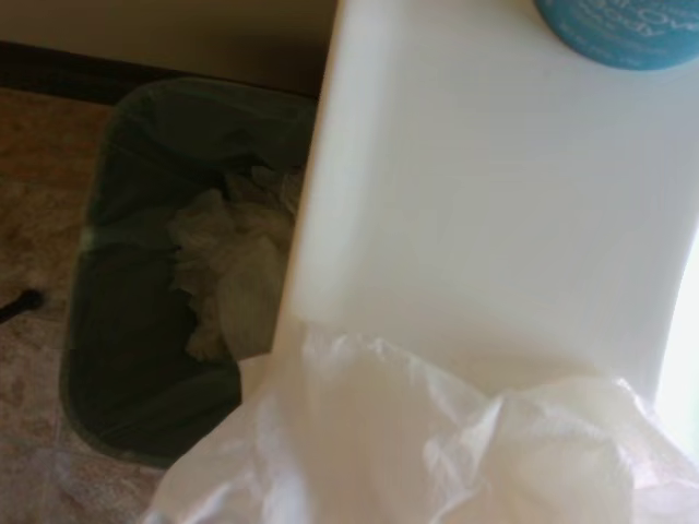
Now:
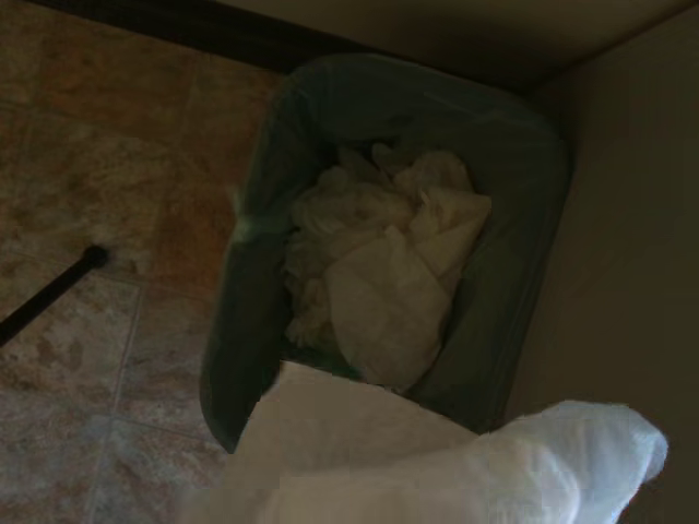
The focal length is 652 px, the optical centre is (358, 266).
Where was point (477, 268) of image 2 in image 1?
hidden
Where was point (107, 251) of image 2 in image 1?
[42, 294]
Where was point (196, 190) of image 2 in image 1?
hidden
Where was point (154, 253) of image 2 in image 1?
hidden
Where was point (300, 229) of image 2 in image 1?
[181, 247]
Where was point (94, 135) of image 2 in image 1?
[26, 190]
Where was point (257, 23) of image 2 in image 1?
[152, 76]
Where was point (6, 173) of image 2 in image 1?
out of view
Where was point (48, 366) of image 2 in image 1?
out of view
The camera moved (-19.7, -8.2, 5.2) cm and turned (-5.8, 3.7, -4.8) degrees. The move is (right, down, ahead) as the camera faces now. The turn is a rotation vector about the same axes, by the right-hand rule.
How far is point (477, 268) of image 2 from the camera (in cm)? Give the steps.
Match in image 1: hidden, so can't triangulate
Depth ≈ 71.9 cm
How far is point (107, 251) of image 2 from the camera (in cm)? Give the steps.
Match in image 1: (42, 294)
Lens distortion: small
Corrected for the turn = (42, 294) rotated by (5.8, -3.7, 4.8) degrees = (-11, 198)
Parallax in x = -11 − 107 = -118 px
Pixels from centre = -11 − 358 = -369 px
Depth = (focal length × move right − pixels from centre × move ahead) / parallax = (652 × (-19.7) − (-369) × 5.2) / (-118) = (-12844.4 − (-1918.8)) / (-118) = -10925.6 / (-118) = 92.6 cm
